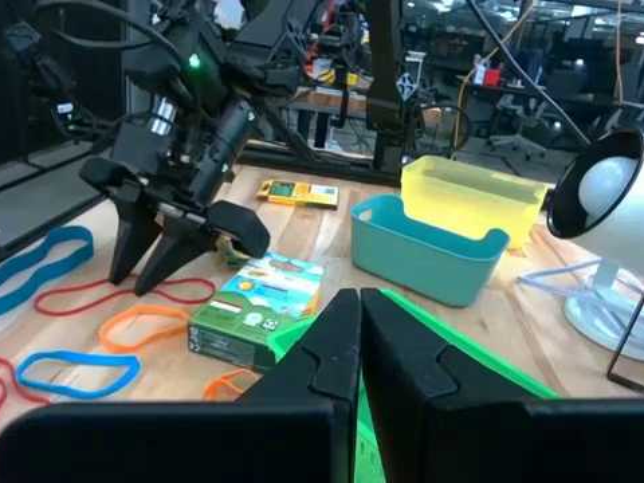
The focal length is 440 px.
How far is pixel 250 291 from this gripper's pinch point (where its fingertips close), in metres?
0.27

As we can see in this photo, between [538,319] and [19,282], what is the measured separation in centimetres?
48.1

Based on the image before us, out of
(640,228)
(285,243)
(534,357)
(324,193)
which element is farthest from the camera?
(324,193)

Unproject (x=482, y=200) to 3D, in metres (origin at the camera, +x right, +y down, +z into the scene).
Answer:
(0.210, -0.054, 0.570)

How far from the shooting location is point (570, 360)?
0.37 metres

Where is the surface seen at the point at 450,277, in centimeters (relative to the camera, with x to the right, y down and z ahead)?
(12.1, 3.3, 41.1)

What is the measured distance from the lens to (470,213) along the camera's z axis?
580 millimetres

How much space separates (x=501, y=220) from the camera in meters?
0.56

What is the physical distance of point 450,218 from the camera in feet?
1.95

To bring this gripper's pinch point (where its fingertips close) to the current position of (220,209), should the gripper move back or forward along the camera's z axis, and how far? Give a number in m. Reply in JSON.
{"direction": "forward", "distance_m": 0.259}

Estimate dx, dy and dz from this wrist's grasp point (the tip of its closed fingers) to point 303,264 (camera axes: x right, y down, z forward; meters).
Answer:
(-0.029, 0.004, 0.301)

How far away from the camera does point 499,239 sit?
450mm

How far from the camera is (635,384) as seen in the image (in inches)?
13.77

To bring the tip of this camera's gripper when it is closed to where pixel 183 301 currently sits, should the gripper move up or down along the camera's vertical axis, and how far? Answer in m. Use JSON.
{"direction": "down", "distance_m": 0.034}

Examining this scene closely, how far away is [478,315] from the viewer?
0.42m

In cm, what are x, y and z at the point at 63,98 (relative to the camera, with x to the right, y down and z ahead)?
(-47.5, -26.2, 79.8)

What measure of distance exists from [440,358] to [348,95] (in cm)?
160.0

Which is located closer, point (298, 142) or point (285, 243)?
point (285, 243)

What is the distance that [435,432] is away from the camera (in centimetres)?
5.8

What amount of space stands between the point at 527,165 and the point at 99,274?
3.63m

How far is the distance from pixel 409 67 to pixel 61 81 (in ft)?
2.02

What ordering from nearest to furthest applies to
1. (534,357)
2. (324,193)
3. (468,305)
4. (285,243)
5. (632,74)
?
(534,357) < (468,305) < (285,243) < (324,193) < (632,74)

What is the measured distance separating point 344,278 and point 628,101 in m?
4.13

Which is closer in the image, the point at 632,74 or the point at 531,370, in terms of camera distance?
the point at 531,370

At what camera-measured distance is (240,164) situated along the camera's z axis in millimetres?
771

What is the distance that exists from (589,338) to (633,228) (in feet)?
0.40
